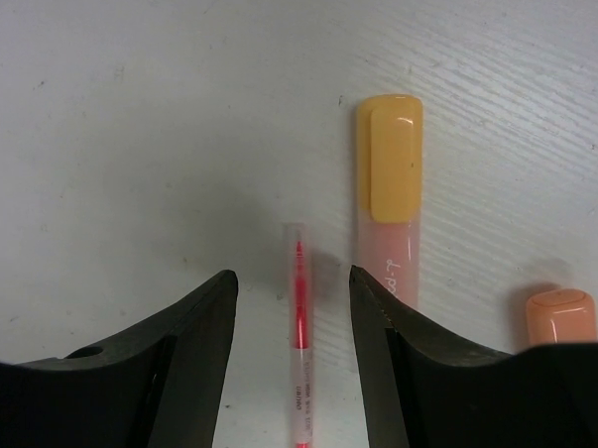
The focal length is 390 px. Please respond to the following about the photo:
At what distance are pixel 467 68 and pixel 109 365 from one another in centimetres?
14.8

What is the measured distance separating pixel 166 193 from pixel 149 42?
0.060 metres

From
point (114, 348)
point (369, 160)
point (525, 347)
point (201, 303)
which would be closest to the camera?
point (114, 348)

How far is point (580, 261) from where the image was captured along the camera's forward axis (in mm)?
156

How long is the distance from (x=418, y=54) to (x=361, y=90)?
0.081 ft

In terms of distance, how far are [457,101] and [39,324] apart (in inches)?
8.24

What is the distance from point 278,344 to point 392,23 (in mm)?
140

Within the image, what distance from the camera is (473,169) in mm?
152

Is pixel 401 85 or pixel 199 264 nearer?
pixel 401 85

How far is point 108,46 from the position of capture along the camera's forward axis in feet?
0.507

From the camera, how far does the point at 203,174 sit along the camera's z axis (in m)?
0.162

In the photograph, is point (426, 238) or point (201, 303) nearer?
point (201, 303)

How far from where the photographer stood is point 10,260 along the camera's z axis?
17.9cm

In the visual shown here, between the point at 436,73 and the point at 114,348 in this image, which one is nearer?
the point at 114,348

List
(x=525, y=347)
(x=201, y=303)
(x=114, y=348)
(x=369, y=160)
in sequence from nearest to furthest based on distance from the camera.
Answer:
(x=114, y=348), (x=201, y=303), (x=369, y=160), (x=525, y=347)

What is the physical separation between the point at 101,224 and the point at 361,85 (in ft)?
0.406

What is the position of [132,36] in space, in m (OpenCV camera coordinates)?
(-0.065, -0.073, 0.153)

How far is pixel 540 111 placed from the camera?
14.5cm

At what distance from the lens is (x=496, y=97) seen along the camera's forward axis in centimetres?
14.6

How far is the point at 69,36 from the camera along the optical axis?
15.5 cm

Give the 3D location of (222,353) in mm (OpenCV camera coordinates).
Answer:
(-24, 41, 123)

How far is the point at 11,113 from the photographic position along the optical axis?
0.164 m

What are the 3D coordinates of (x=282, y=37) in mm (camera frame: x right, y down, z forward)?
(-6, -71, 148)
